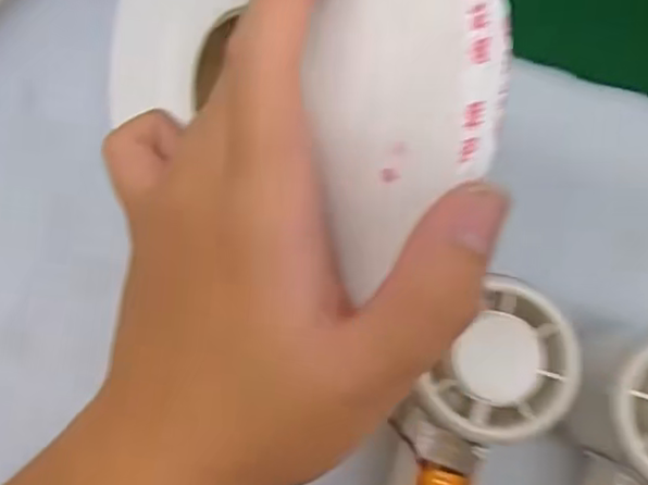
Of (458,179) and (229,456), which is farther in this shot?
(229,456)

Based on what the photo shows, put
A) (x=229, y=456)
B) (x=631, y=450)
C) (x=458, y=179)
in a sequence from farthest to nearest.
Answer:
(x=631, y=450) > (x=229, y=456) > (x=458, y=179)

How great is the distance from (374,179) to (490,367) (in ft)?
0.349

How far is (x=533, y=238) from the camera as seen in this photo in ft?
1.104

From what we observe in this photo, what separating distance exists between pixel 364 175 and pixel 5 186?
199mm

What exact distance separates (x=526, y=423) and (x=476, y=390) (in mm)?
21

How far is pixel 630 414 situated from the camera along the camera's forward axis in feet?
0.845

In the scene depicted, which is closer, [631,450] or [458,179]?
[458,179]

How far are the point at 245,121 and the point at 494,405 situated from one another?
14.6 centimetres

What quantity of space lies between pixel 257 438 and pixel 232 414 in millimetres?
11

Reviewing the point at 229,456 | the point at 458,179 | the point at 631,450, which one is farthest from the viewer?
the point at 631,450

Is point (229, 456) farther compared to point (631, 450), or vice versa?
point (631, 450)

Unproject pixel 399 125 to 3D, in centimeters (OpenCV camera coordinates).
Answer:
(1.7, -2.8, 17.0)

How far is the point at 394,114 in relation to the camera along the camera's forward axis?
0.170m

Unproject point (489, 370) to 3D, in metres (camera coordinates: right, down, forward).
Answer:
(0.055, 0.044, 0.252)

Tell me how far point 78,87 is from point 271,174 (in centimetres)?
19.2

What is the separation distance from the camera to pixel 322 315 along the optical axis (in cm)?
16.5

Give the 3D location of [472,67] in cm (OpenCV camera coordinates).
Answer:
(3.1, -3.8, 15.8)

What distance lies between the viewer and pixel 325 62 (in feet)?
0.595

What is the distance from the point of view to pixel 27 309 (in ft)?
0.968

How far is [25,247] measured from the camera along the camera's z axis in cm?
29.7

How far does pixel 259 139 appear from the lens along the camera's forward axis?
162 millimetres

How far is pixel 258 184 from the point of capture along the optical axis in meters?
0.163
